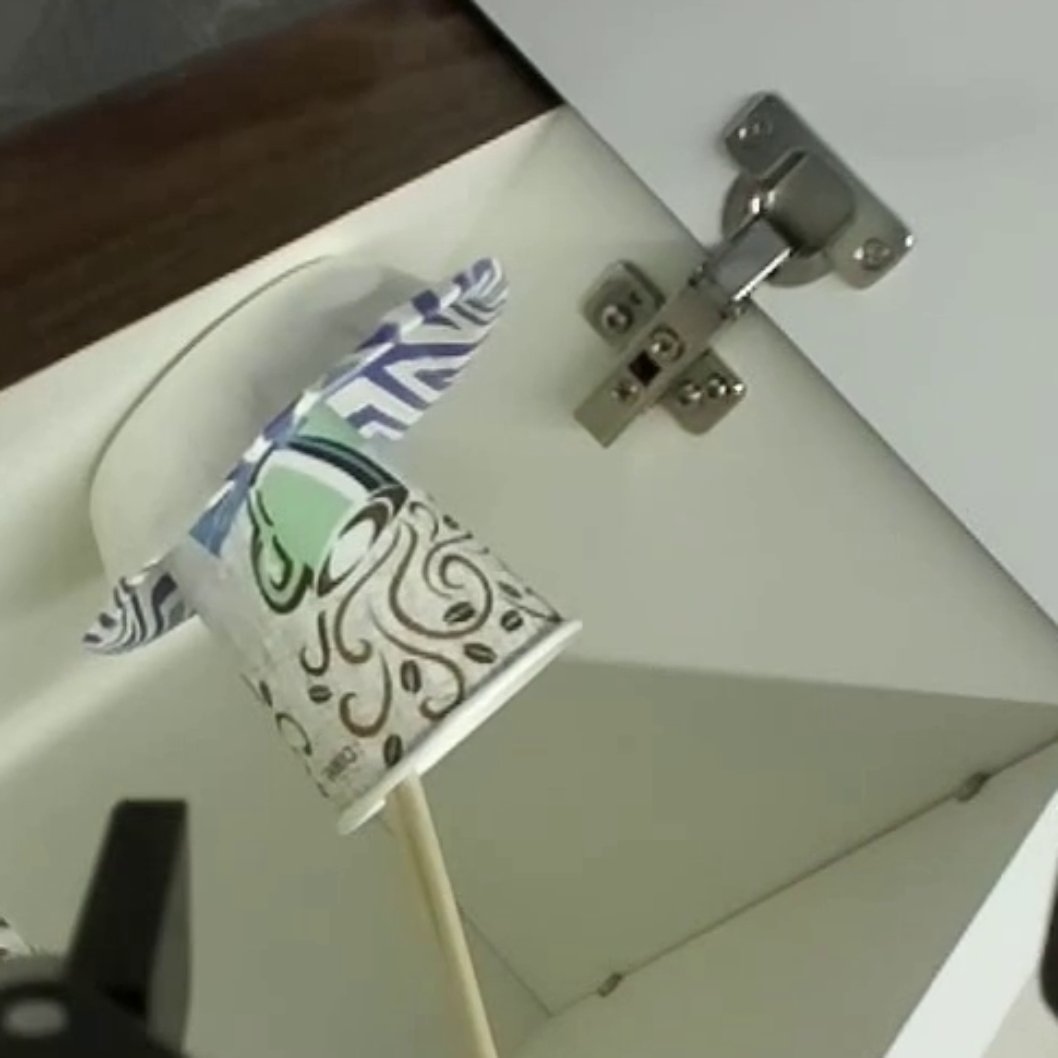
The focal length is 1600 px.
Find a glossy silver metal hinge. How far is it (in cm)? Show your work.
Location: (812, 227)
Opposite edges: (582, 420), (842, 165)
Apparent size = sqrt((842 - 582)**2 + (420 - 165)**2) = 364 px
Real size ~ 10.9 cm
Distance = focal length * real size / apparent size = 1600 * 10.9 / 364 = 47.9 cm
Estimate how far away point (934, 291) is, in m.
0.43
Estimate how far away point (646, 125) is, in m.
0.45
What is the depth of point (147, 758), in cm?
66.8
